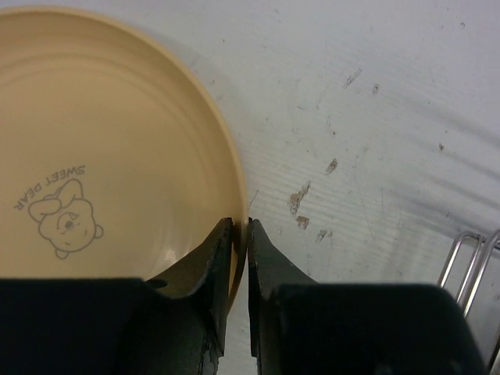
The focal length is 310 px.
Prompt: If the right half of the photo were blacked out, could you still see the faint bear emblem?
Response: yes

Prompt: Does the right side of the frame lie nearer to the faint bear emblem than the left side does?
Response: no

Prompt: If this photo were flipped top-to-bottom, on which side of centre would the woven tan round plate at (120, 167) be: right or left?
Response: left

